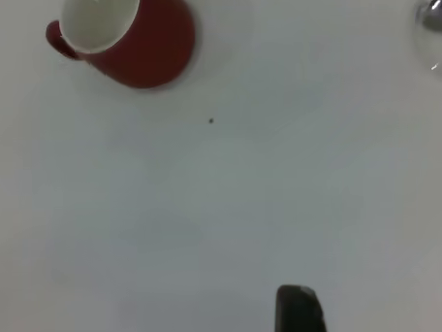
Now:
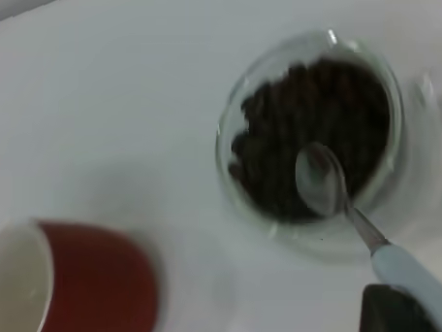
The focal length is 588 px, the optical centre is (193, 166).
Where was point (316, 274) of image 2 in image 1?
out of view
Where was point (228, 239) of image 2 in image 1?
out of view
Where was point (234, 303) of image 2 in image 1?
[253, 14]
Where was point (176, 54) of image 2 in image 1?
out of view
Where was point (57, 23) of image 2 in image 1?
out of view
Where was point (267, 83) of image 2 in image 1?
out of view
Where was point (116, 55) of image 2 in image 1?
out of view
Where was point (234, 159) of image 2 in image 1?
out of view
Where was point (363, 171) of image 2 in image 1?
out of view
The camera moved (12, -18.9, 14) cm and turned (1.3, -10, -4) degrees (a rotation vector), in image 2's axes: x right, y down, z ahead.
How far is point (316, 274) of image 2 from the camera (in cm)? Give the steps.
Same point in image 1: out of view, so can't triangulate
Depth ≈ 31.6 cm
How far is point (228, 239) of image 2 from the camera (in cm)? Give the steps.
Same point in image 1: out of view, so can't triangulate
Depth ≈ 35.4 cm
